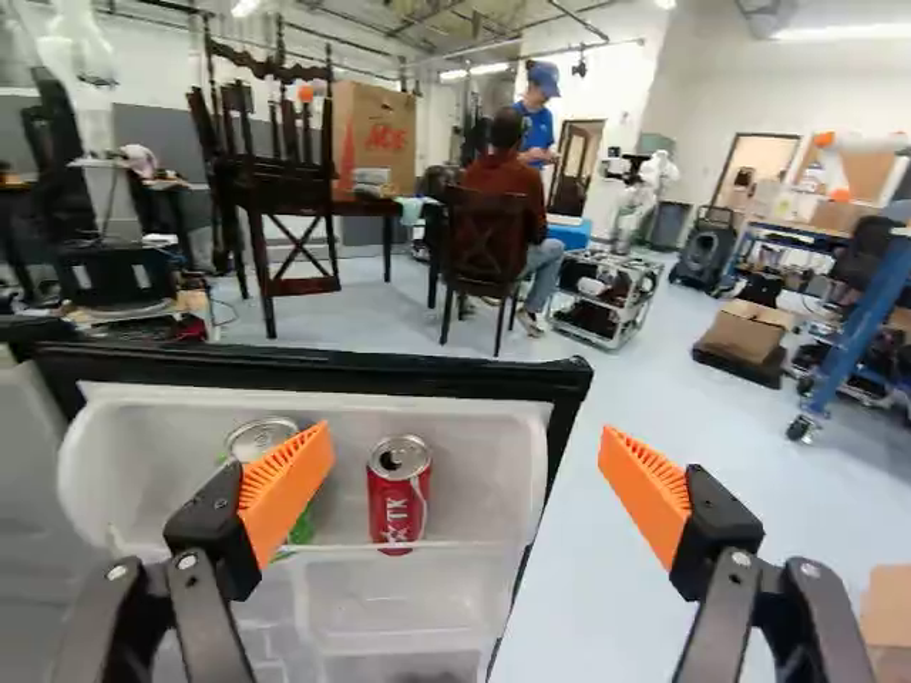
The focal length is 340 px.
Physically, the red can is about 0.09 metres in length.
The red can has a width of 0.05 metres.
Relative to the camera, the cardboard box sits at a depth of 2.24 metres.
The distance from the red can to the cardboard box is 2.74 metres.
